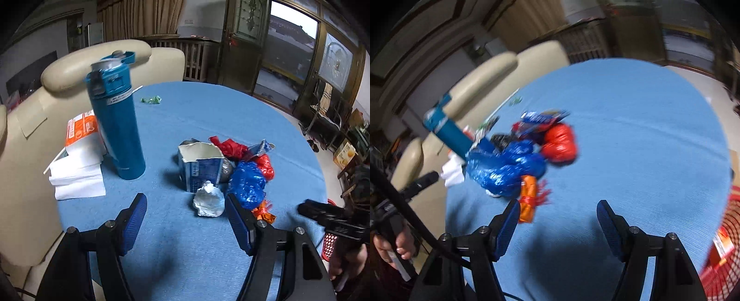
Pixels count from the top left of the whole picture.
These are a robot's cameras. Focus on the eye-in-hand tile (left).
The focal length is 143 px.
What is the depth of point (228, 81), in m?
1.80
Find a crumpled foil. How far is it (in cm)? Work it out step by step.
Pixel: (209, 200)
Endpoints: (197, 215), (220, 190)
Size in pixels = sqrt((220 - 197)^2 + (215 - 190)^2) = 34 px
Actual size ≈ 5.9 cm
Distance from the camera = focal length * actual size / size in pixels = 143 * 5.9 / 34 = 24.8 cm
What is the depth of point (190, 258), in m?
0.19
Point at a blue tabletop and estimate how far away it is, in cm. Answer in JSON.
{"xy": [208, 111], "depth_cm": 48.6}
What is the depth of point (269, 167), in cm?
27.3
